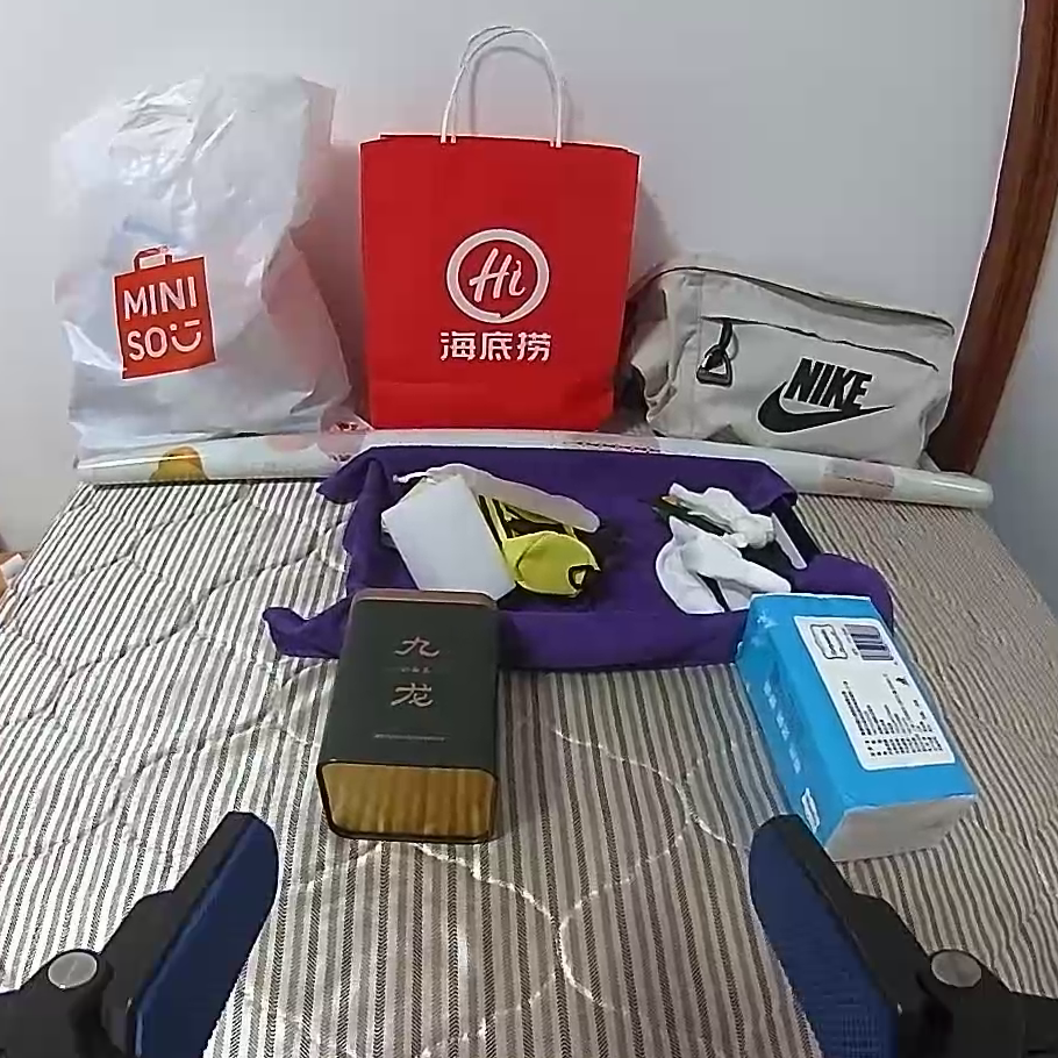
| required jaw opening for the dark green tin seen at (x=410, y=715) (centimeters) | 8 |
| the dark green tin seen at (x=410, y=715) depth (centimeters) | 32 |
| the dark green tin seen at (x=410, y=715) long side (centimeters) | 13 |
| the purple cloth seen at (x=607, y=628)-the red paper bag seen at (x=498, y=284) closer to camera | purple cloth |
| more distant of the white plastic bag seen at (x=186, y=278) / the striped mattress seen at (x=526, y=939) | white plastic bag |
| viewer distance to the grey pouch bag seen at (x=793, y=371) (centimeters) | 59 |
